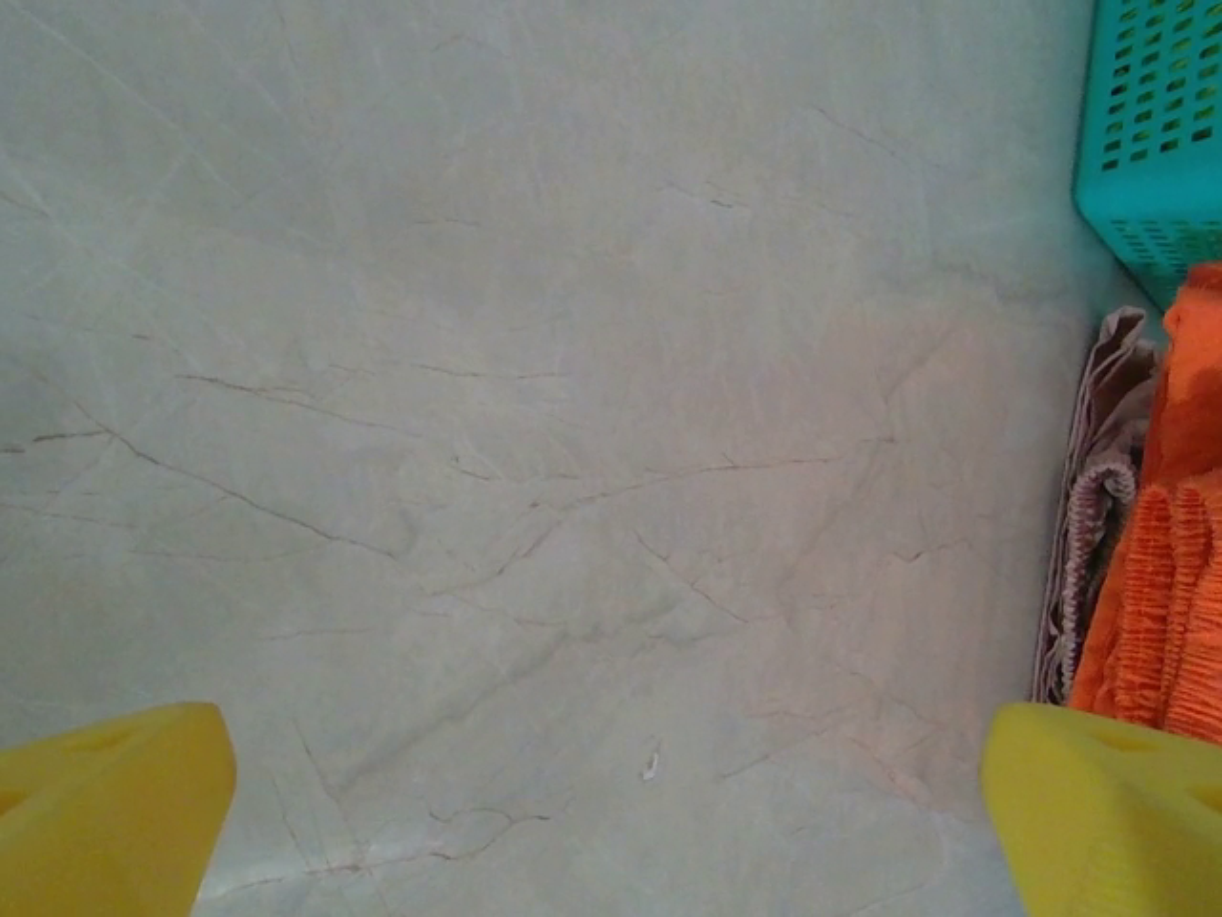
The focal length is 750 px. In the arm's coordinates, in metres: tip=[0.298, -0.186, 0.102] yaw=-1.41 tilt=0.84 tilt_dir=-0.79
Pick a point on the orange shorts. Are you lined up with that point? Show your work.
Orange shorts: at (1175, 575)
Going straight down, the gripper lands at: (332, 632)
Gap right in the picture ~ 0.384 m
Gap up in the picture ~ -0.026 m, ignoring height (the point only appears above the landing spot because of the viewpoint)
Picture right, in the arm's axes = (cos(yaw), sin(yaw)) = (cos(-1.41), sin(-1.41)) = (0.160, -0.987)
Picture up, in the arm's axes = (-sin(yaw), cos(yaw)) = (0.987, 0.160)
Move = gap right * picture right + gap up * picture up = 0.384 * (0.160, -0.987) + (-0.026) * (0.987, 0.160) = (0.036, -0.383) m
Target = tip + move = (0.298, -0.186) + (0.036, -0.383) = (0.334, -0.569) m
Length of the move = sqrt(0.036**2 + (-0.383)**2) = 0.385 m
Lined up (within 0.02 m)? 0.385 >= 0.02, so no
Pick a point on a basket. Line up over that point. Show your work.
Basket: at (1163, 115)
Going straight down, the gripper lands at: (332, 632)
Gap right in the picture ~ 0.393 m
Gap up in the picture ~ 0.201 m
Picture right, in the arm's axes = (cos(yaw), sin(yaw)) = (cos(-1.41), sin(-1.41)) = (0.160, -0.987)
Picture up, in the arm's axes = (-sin(yaw), cos(yaw)) = (0.987, 0.160)
Move = gap right * picture right + gap up * picture up = 0.393 * (0.160, -0.987) + 0.201 * (0.987, 0.160) = (0.261, -0.356) m
Target = tip + move = (0.298, -0.186) + (0.261, -0.356) = (0.559, -0.542) m
Length of the move = sqrt(0.261**2 + (-0.356)**2) = 0.441 m
Lined up already (within 0.02 m)? 0.441 >= 0.02, so no
